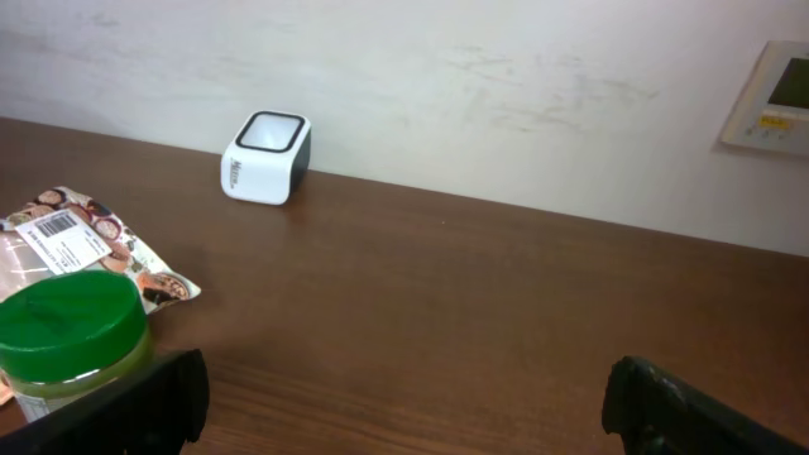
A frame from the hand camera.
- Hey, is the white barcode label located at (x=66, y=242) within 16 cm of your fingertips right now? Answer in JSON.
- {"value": false}
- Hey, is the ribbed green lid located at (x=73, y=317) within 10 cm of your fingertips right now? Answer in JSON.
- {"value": false}
